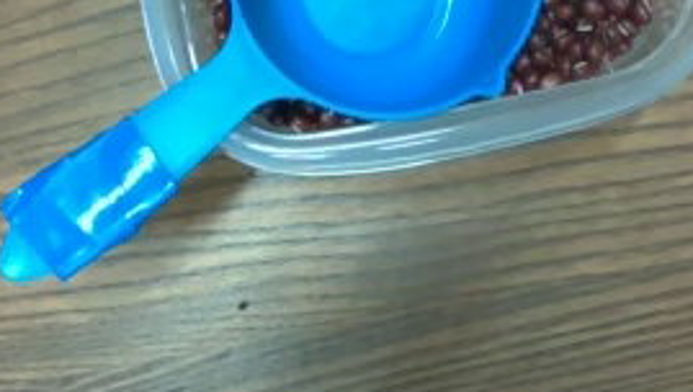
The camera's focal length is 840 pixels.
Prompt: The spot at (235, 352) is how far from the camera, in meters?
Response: The z-distance from the camera to the spot at (235, 352) is 0.295 m.

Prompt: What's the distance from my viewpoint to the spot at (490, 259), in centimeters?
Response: The spot at (490, 259) lies at roughly 29.3 cm from the camera.

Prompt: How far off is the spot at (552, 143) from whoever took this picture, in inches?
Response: The camera is separated from the spot at (552, 143) by 11.5 in.

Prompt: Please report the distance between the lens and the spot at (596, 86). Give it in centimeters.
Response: The depth of the spot at (596, 86) is 22.2 cm.

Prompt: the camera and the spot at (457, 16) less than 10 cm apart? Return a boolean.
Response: false

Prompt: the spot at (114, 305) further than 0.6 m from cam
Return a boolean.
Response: false

